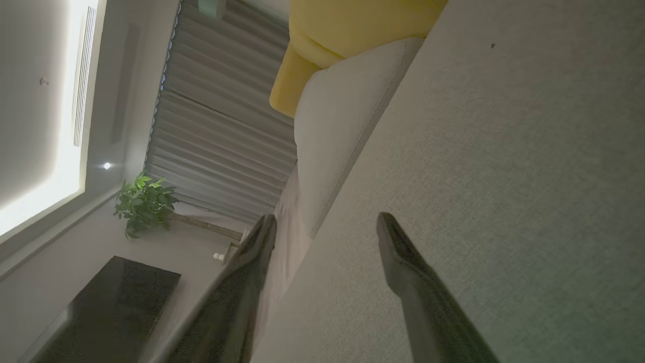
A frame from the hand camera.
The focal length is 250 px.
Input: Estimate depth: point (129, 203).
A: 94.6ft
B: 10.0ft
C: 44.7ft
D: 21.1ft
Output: B
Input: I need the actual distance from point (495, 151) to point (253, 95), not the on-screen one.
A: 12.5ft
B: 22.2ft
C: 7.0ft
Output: A
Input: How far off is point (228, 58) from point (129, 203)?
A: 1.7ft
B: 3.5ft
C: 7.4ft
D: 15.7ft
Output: C
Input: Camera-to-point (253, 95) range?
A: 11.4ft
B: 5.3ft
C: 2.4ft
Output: A
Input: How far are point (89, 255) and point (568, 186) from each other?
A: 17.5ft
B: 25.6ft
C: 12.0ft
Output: C
